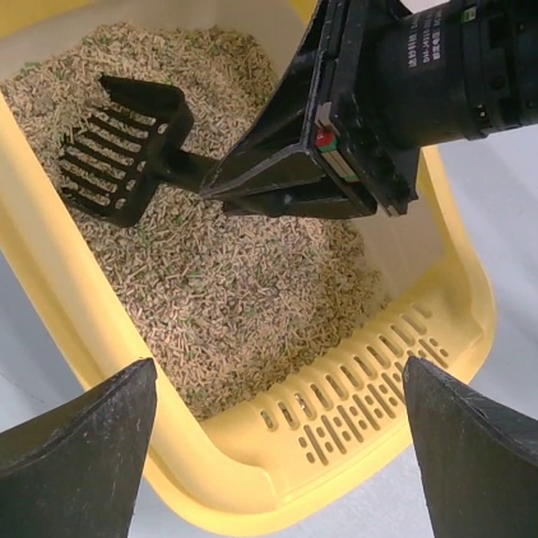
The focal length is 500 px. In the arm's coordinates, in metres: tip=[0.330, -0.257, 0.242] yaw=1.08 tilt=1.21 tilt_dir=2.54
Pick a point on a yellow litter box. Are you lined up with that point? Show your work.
Yellow litter box: at (247, 472)
Spot straight below the gripper: (208, 418)
Offset right in the picture ≈ 0.020 m
Offset up in the picture ≈ -0.029 m
Picture right, in the arm's axes = (cos(yaw), sin(yaw)) = (cos(1.08), sin(1.08)) = (0.471, 0.882)
Picture up, in the arm's axes = (-sin(yaw), cos(yaw)) = (-0.882, 0.471)
Move = offset right * picture right + offset up * picture up = 0.020 * (0.471, 0.882) + (-0.029) * (-0.882, 0.471) = (0.035, 0.004) m
New position = tip + move = (0.330, -0.257) + (0.035, 0.004) = (0.365, -0.253) m
Length of the move = sqrt(0.035^2 + 0.004^2) = 0.035 m
Lined up (within 0.02 m)? 0.035 >= 0.02, so no
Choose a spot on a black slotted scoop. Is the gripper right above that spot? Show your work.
Black slotted scoop: at (115, 165)
Spot straight below the gripper: (208, 418)
Offset right in the picture ≈ -0.066 m
Offset up in the picture ≈ 0.166 m
Picture right, in the arm's axes = (cos(yaw), sin(yaw)) = (cos(1.08), sin(1.08)) = (0.471, 0.882)
Picture up, in the arm's axes = (-sin(yaw), cos(yaw)) = (-0.882, 0.471)
Move = offset right * picture right + offset up * picture up = -0.066 * (0.471, 0.882) + 0.166 * (-0.882, 0.471) = (-0.177, 0.020) m
New position = tip + move = (0.330, -0.257) + (-0.177, 0.020) = (0.153, -0.237) m
Length of the move = sqrt((-0.177)^2 + 0.020^2) = 0.178 m
Lined up (within 0.02 m)? 0.178 >= 0.02, so no
